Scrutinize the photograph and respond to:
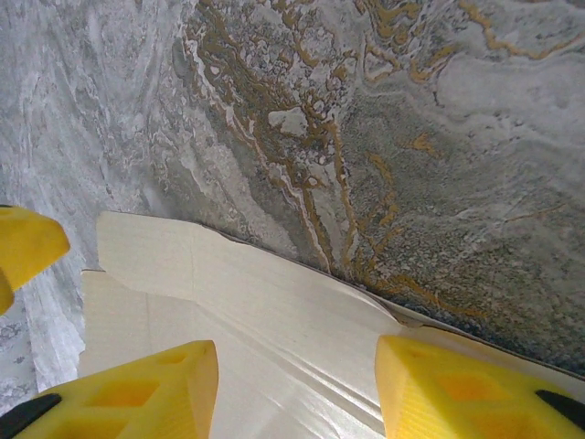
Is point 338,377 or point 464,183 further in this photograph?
point 338,377

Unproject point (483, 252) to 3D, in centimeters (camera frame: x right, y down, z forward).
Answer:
(4.1, 0.7, 7.6)

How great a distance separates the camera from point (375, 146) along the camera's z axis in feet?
0.29

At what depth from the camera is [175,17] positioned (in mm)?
141

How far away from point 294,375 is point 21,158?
40.6 cm

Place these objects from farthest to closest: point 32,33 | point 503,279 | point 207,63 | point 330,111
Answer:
point 32,33, point 207,63, point 330,111, point 503,279

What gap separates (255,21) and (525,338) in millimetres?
112

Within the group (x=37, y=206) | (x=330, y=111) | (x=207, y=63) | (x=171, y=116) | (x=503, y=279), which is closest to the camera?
(x=503, y=279)

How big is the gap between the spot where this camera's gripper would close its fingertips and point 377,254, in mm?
34

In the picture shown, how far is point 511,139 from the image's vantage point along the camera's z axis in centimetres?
6.9

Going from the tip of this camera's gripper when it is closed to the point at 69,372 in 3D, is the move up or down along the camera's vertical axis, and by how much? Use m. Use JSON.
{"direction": "down", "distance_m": 0.133}

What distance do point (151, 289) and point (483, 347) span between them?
148 mm

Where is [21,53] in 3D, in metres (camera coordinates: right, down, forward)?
(-0.239, -0.146, 0.310)

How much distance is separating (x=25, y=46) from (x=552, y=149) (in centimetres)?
38.2

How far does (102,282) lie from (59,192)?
160 mm

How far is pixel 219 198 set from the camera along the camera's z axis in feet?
0.46

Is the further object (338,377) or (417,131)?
(338,377)

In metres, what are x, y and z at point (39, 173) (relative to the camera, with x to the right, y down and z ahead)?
(-0.241, -0.044, 0.335)

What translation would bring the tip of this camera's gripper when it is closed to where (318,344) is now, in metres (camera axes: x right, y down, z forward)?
(0.007, 0.004, 0.020)

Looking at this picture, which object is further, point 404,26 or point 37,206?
point 37,206

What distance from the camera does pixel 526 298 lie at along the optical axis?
2.82 inches

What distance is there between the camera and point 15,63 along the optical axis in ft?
1.08

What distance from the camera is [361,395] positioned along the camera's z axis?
0.343 feet

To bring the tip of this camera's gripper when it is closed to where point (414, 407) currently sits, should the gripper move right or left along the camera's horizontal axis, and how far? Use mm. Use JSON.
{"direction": "right", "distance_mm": 22}

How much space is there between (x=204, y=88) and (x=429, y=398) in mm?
123

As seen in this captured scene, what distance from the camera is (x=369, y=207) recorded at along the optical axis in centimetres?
9.4

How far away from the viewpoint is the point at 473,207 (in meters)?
0.08
